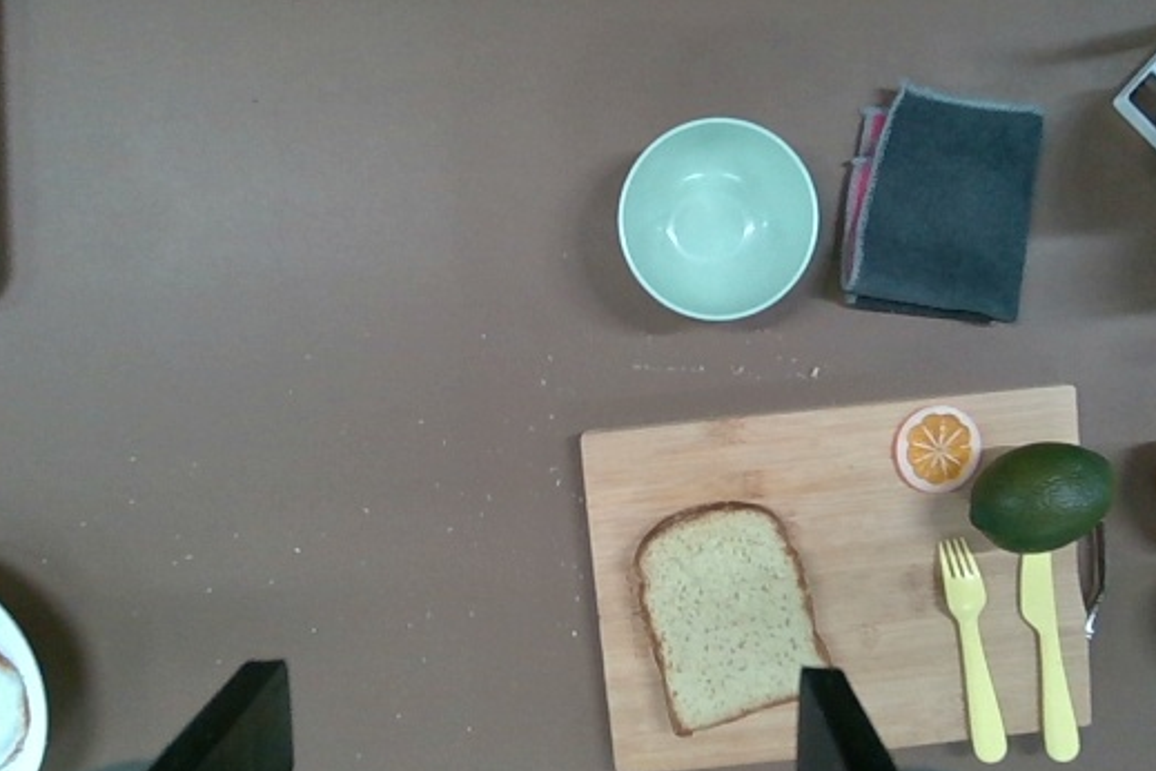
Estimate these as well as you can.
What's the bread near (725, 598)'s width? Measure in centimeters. approximately 10.9 cm
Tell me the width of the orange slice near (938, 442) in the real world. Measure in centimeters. approximately 5.7 cm
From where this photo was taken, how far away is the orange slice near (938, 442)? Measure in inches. approximately 22.2 in
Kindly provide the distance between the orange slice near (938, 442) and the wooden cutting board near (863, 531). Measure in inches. approximately 3.0 in
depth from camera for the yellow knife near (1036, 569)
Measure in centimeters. approximately 57.1 cm
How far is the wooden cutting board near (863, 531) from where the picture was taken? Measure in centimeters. approximately 57.1 cm
